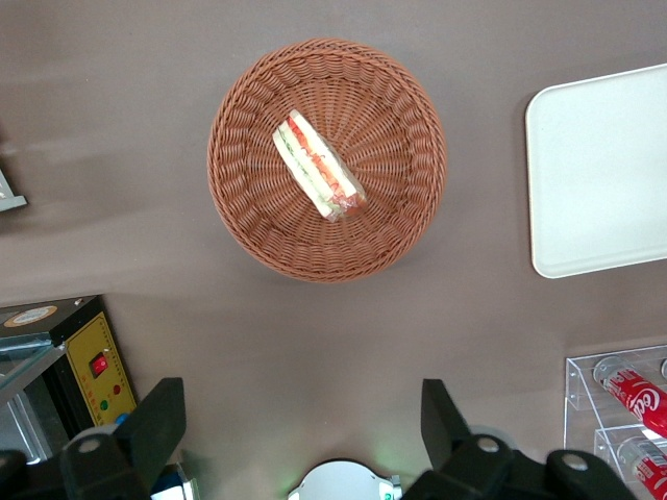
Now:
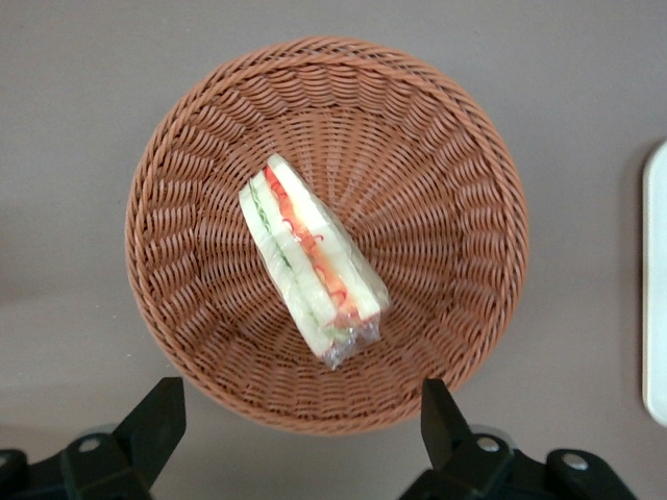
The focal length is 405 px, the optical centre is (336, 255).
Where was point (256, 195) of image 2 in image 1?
[284, 135]
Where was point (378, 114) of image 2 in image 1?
[356, 81]
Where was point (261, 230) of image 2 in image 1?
[288, 155]
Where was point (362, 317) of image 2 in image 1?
[347, 195]
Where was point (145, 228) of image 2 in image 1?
[218, 158]
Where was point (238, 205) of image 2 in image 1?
[271, 142]
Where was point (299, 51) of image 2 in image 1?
[307, 47]
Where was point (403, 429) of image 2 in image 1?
[380, 288]
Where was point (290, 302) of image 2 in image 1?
[308, 191]
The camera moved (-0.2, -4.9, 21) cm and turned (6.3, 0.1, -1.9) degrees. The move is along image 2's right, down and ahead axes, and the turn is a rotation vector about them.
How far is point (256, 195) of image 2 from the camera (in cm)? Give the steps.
Same point in image 1: (284, 135)
Lens distortion: small
Corrected for the turn = (284, 135) rotated by (-6.3, -0.1, 1.9) degrees = (288, 180)
Shift in x = 288 - 256 = 32 px
Pixels from centre = 288 - 336 = -48 px
Depth = (focal length · move right - pixels from centre · move ahead) / shift = (405 · (-0.2) - (-48) · 21) / 32 = (-81 - (-1008)) / 32 = 927 / 32 = 29.0 cm
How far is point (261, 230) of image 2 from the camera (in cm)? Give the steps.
Same point in image 1: (288, 155)
Lens distortion: small
Corrected for the turn = (288, 155) rotated by (-6.3, -0.1, 1.9) degrees = (291, 200)
Shift in x = 291 - 261 = 30 px
Pixels from centre = 291 - 336 = -45 px
Depth = (focal length · move right - pixels from centre · move ahead) / shift = (405 · (-0.2) - (-45) · 21) / 30 = (-81 - (-945)) / 30 = 864 / 30 = 28.8 cm
